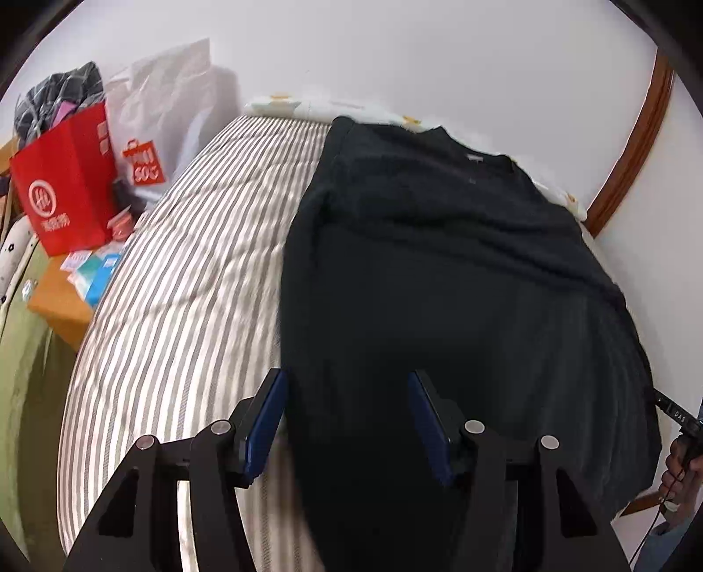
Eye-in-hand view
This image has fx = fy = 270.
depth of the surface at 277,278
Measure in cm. 18.2
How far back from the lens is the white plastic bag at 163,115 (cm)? 26.9
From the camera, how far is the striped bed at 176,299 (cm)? 15.3
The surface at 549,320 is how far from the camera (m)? 0.206
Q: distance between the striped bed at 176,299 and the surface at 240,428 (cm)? 12.0
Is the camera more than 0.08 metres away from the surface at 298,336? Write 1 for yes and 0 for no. 1
